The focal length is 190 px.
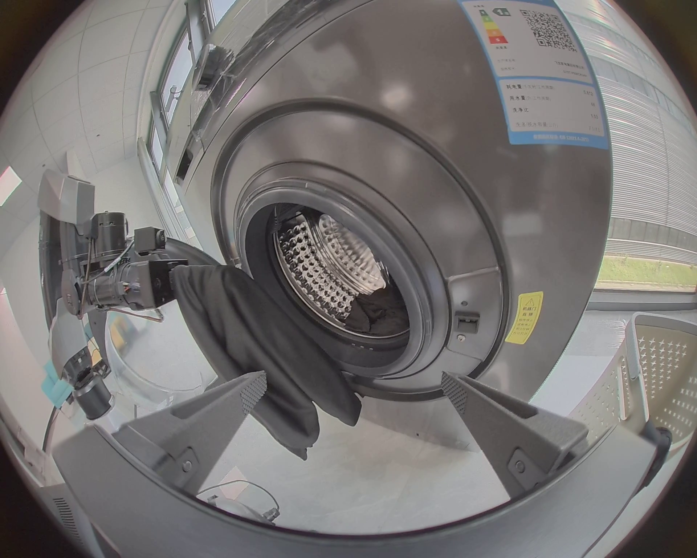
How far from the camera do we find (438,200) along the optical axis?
0.110 m

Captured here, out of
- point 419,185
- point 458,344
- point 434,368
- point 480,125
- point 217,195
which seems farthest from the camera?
point 217,195

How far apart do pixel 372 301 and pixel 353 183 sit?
30.9 centimetres

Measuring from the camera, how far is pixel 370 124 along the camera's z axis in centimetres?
10.0

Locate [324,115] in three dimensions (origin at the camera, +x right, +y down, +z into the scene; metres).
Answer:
(-0.017, -0.116, 0.109)

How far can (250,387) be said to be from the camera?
0.258 feet

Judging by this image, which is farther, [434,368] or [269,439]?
[269,439]

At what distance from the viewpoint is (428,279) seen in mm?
151

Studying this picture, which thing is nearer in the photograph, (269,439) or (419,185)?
(419,185)

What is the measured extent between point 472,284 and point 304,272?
0.359 meters

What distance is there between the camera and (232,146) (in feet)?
0.551

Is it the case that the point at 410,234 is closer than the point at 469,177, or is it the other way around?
the point at 469,177

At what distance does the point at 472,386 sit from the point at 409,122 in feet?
0.472

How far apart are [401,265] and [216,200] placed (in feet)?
0.960

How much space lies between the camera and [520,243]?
9.1 cm

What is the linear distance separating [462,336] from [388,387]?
18.8 centimetres

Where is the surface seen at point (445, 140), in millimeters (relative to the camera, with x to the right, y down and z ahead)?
(54, -77, 84)

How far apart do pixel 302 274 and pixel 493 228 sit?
1.255 feet

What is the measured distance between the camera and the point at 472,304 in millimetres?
138

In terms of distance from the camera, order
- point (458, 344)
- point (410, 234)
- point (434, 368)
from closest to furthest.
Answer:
point (410, 234), point (458, 344), point (434, 368)

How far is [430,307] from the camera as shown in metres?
0.161

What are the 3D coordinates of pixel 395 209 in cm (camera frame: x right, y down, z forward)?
(3.5, -5.1, 13.4)

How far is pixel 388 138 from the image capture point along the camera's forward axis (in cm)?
10.1
